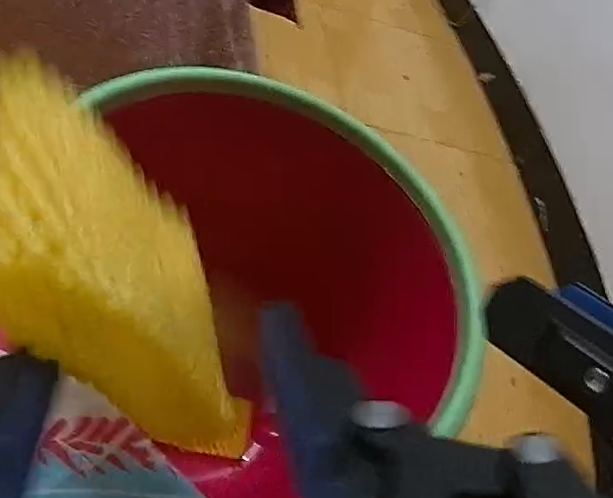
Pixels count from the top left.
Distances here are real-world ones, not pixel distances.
spatial distance point (530,136) to point (117,349) = 1.366 meters
spatial distance point (567,340) to point (317,233) = 0.257 meters
spatial distance point (164,98) to point (505,206) = 1.087 meters
depth of point (117,349) = 0.107 meters
point (164,98) distance from viewpoint = 0.282 meters
proximity winner point (505,206) vs point (317,233) = Point (317,233)
camera depth of point (528,75) = 1.318 meters
